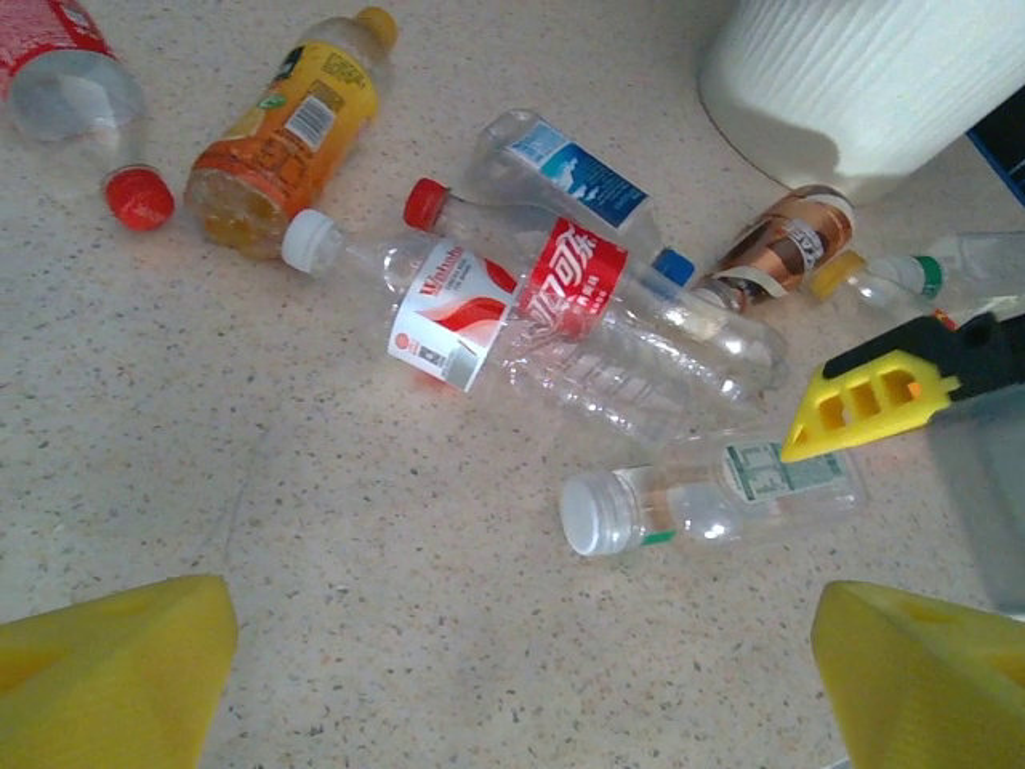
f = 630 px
Taking the orange bottle as reference, does the red label lie to the right or left of it in the picture? Right.
Is the red label broader than 0.03 m? True or false? True.
quick one: in the image, would the orange bottle go down or up to get to the red label? Down.
